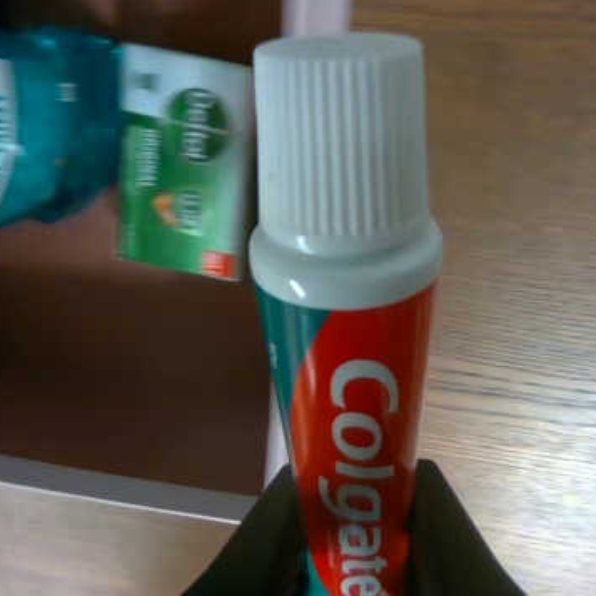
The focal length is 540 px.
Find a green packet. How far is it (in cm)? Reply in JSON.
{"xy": [187, 92], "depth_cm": 20.6}
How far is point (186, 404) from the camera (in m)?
0.266
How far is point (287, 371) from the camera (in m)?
0.060
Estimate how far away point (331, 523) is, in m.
0.069
